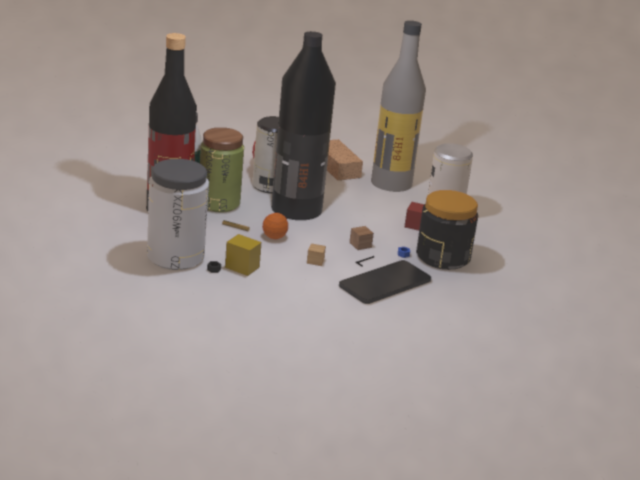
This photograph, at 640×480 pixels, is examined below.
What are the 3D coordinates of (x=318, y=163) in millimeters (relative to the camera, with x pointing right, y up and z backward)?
(-2, 126, -1983)

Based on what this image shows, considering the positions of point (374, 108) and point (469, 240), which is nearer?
point (469, 240)

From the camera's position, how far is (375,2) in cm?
319.0

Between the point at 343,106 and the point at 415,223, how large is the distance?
0.550 metres

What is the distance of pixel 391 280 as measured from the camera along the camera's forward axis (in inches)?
72.97

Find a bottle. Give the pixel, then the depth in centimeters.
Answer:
(171, 111), 189.5 centimeters

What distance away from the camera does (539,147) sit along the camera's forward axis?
7.895ft

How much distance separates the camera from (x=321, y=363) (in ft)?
5.404

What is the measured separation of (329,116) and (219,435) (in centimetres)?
66.2

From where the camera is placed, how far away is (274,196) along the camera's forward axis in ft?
6.657

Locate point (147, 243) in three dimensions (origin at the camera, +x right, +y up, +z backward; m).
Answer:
(-0.265, -0.005, -1.847)

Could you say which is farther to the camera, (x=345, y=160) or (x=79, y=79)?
(x=79, y=79)

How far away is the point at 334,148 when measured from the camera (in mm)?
2218

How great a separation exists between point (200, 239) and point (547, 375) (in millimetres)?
555

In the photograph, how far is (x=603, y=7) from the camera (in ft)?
11.010

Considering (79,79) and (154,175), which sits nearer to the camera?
(154,175)

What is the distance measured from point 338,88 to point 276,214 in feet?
2.375

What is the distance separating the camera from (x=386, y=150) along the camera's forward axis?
2126 millimetres
